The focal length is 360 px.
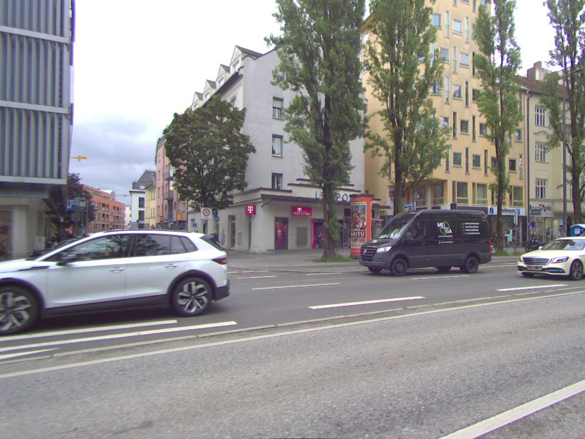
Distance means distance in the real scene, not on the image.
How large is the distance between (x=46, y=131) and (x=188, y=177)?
336 inches

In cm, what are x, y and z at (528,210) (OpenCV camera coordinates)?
(2447, -87, 3656)

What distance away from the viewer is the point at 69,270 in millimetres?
6042

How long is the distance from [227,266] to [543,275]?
12.1 m

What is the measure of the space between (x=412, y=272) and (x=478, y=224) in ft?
13.8

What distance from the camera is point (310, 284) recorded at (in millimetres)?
10887

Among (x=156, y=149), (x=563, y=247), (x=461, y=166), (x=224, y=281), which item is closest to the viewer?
(x=224, y=281)

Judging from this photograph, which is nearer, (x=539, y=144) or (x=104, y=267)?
(x=104, y=267)

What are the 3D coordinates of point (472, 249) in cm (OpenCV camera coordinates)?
(778, 124, 1530)

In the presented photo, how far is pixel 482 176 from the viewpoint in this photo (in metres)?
34.5

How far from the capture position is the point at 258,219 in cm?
2753

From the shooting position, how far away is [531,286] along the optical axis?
10041 millimetres

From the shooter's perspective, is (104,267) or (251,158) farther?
(251,158)

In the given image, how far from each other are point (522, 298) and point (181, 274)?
6.96 metres

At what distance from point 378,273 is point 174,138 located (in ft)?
55.8

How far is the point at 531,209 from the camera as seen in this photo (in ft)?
118

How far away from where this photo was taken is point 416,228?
14586mm

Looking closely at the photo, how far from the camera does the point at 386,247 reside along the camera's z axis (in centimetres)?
1408

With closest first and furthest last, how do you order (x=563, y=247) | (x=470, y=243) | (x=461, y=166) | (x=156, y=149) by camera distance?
(x=563, y=247) < (x=470, y=243) < (x=461, y=166) < (x=156, y=149)

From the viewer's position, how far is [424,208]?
3536 centimetres

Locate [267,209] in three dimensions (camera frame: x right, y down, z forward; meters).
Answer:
(-1.90, -0.75, 27.89)

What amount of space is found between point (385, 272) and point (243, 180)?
15.5 metres

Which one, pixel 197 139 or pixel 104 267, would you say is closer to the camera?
pixel 104 267
